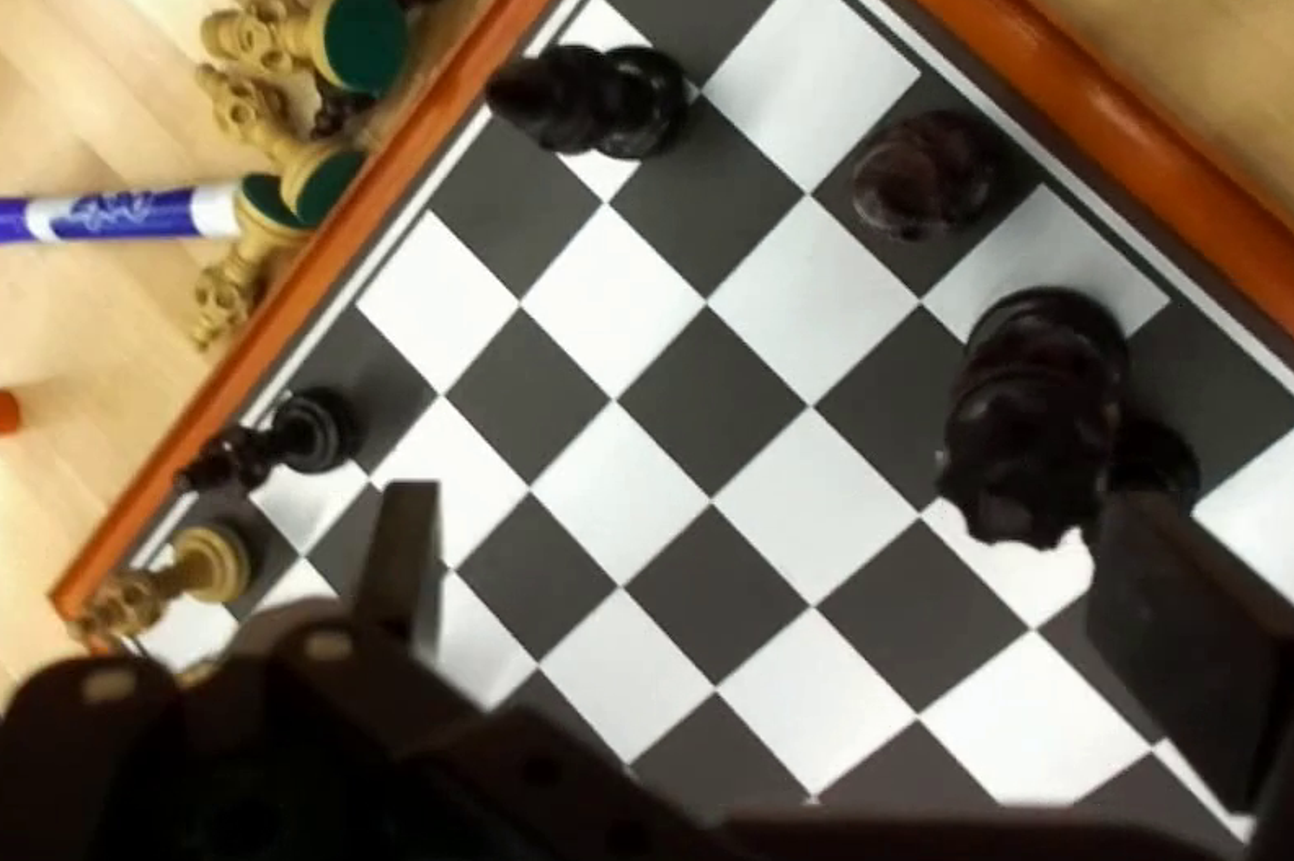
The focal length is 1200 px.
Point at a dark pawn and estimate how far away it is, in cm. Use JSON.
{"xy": [584, 100], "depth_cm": 26.5}
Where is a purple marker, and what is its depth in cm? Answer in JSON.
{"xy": [178, 214], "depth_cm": 39.3}
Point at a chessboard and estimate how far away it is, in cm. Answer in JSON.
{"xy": [627, 344], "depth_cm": 33.7}
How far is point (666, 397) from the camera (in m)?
0.335
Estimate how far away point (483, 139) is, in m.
0.343
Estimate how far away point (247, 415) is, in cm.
39.6
